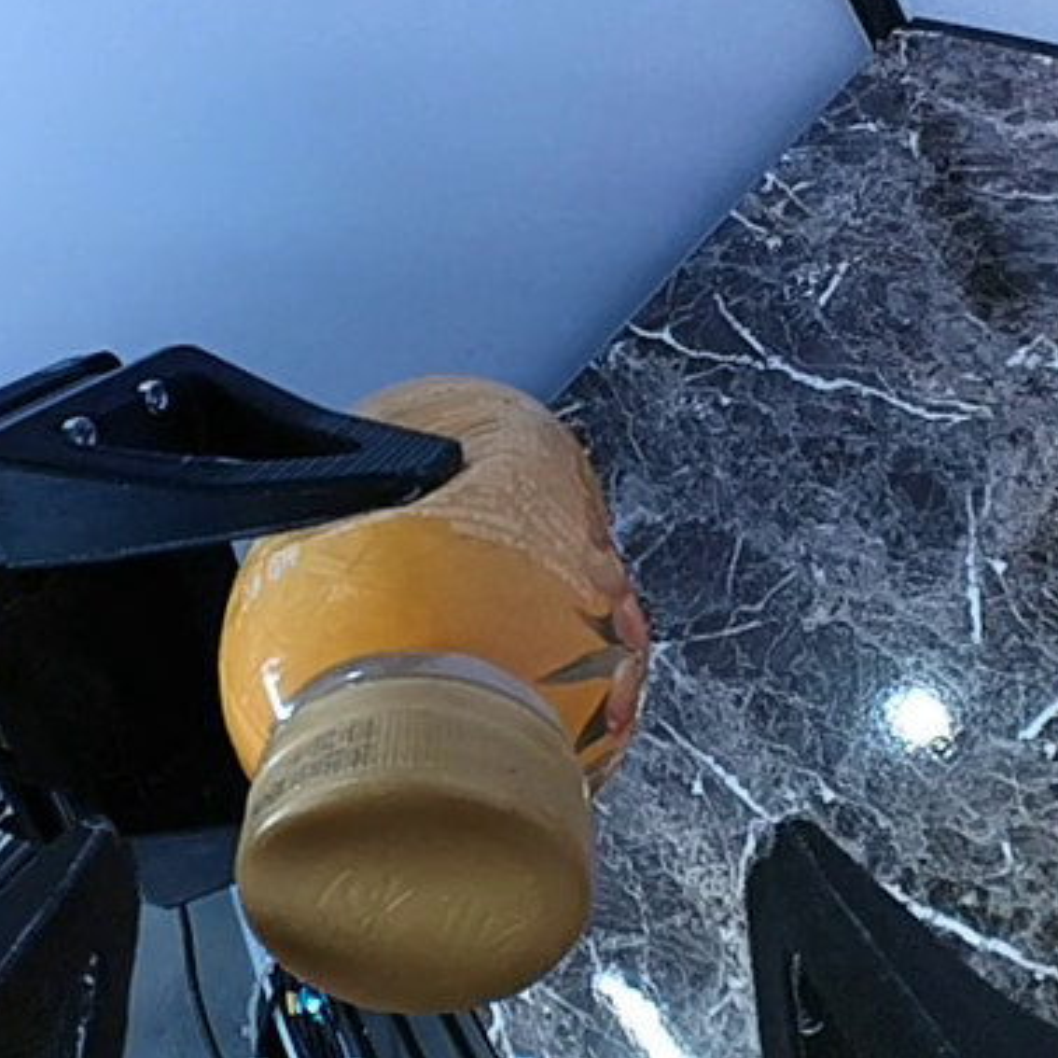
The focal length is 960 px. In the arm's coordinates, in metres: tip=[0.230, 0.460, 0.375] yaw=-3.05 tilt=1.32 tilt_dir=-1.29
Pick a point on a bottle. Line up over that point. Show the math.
Bottle: at (435, 653)
Going straight down, the gripper lands at: (447, 878)
Offset right in the picture ≈ 0.002 m
Offset up in the picture ≈ 0.026 m
Picture right, in the arm's axes = (cos(yaw), sin(yaw)) = (cos(-3.05), sin(-3.05)) = (-0.996, -0.091)
Picture up, in the arm's axes = (-sin(yaw), cos(yaw)) = (0.091, -0.996)
Move = offset right × picture right + offset up × picture up = 0.002 × (-0.996, -0.091) + 0.026 × (0.091, -0.996) = (0.000, -0.026) m
Goal = tip + move = (0.230, 0.460) + (0.000, -0.026) = (0.230, 0.434) m
Length of the move = √(0.000² + (-0.026)²) = 0.026 m
Lined up already (within 0.02 m)? 0.026 ≥ 0.02, so no
